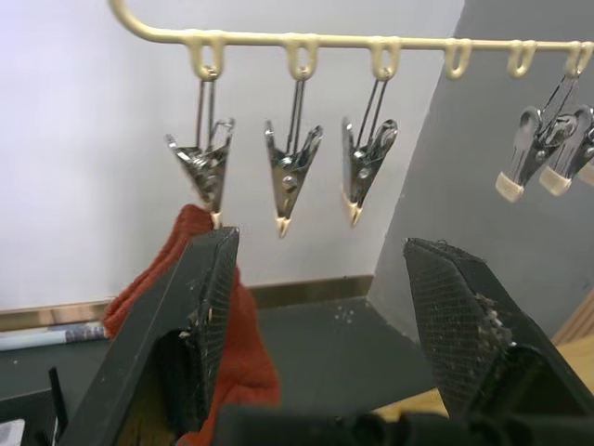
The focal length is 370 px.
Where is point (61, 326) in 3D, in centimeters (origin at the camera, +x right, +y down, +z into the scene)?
(-62.9, 27.5, 95.9)

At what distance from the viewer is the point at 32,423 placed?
75.3 cm

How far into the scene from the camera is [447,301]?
0.079m

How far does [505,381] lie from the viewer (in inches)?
2.52

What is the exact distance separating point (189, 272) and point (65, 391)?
1.019 metres

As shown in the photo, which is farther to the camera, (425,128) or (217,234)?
(425,128)

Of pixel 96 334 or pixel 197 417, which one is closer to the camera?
pixel 197 417

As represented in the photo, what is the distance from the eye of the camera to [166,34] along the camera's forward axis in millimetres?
137

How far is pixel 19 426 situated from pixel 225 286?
937mm

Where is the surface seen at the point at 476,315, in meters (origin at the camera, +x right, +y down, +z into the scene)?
(0.034, 0.017, 0.068)

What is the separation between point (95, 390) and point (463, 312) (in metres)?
0.067

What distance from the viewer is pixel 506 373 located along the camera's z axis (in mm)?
63

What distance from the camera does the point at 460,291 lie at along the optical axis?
0.075 m

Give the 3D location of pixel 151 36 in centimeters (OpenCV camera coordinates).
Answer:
(-5.4, -6.9, 13.4)

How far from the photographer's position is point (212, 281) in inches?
2.86

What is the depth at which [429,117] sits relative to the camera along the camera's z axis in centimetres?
97.1

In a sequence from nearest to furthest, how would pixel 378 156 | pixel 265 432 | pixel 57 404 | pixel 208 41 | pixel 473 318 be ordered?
1. pixel 265 432
2. pixel 473 318
3. pixel 208 41
4. pixel 378 156
5. pixel 57 404

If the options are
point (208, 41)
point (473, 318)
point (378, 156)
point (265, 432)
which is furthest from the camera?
point (378, 156)

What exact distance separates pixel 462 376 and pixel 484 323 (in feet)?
0.043

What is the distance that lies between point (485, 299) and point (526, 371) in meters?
0.014

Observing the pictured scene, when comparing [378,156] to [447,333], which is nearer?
[447,333]

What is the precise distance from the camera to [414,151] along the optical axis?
103.9 cm
